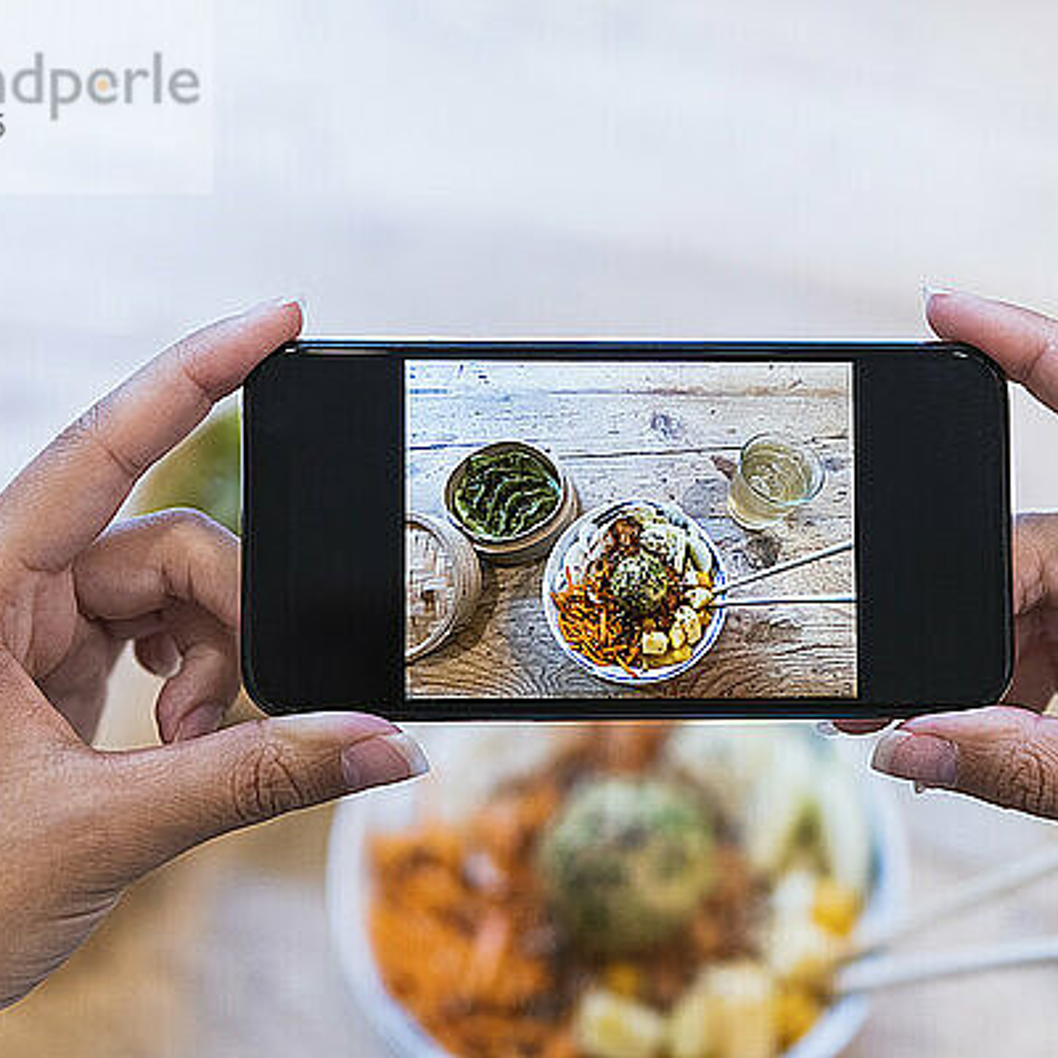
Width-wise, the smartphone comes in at 7.9 cm.
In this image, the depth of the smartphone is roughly 49.7 cm.
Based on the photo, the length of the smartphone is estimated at 16.2 cm.
